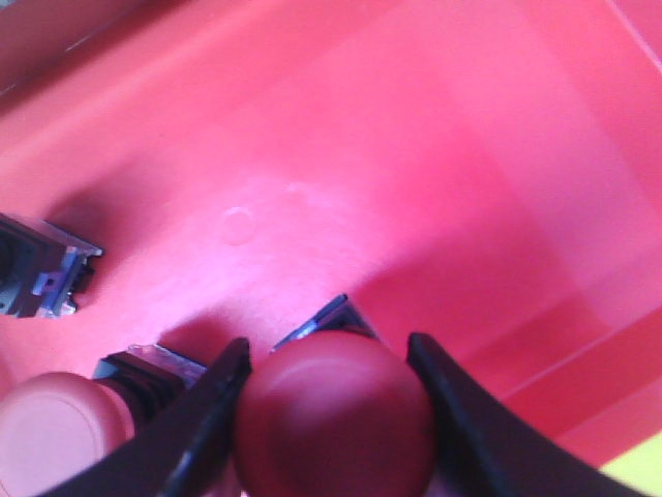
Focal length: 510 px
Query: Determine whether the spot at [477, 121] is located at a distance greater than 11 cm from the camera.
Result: Yes.
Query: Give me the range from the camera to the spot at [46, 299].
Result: 19.2 cm.
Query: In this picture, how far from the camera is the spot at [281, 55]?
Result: 21.3 cm.
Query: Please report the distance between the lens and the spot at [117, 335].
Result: 20.9 cm.
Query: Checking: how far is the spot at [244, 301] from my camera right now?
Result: 20.4 cm.
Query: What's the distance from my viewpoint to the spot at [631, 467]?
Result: 17.9 cm.
